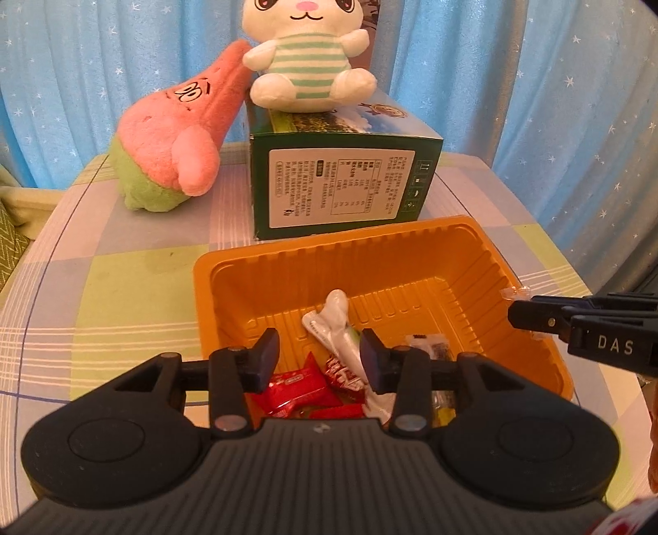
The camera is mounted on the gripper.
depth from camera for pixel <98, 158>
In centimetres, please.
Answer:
About 43.6 cm from the camera.
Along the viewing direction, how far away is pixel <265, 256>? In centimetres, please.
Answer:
Close to 23.2 cm.
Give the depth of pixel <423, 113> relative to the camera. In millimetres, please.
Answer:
614 mm or so.
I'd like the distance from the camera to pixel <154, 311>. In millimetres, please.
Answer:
Approximately 261 mm.
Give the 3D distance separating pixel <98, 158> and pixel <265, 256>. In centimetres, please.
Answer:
Looks like 46.2 cm.
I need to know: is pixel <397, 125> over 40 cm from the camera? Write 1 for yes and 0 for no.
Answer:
0
